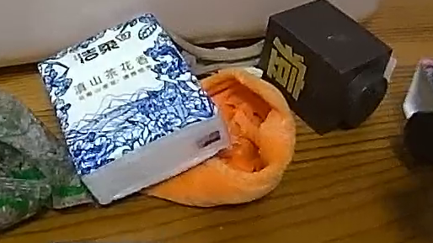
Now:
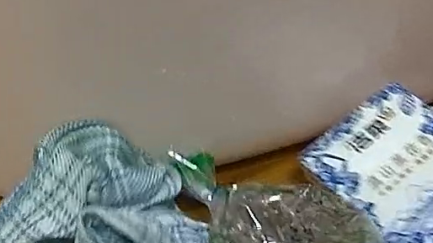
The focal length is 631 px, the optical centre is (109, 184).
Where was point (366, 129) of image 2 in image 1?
[99, 46]
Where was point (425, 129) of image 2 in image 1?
[148, 52]
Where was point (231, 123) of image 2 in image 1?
out of view
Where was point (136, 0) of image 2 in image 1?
out of view
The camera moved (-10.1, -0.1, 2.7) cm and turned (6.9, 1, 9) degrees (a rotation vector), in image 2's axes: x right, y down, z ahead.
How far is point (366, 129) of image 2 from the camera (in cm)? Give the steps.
Match in image 1: (99, 46)
Lens distortion: too large to triangulate
Depth ≈ 19.8 cm
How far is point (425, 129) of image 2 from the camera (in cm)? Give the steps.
Match in image 1: (148, 52)
Lens distortion: too large to triangulate
Depth ≈ 18.8 cm
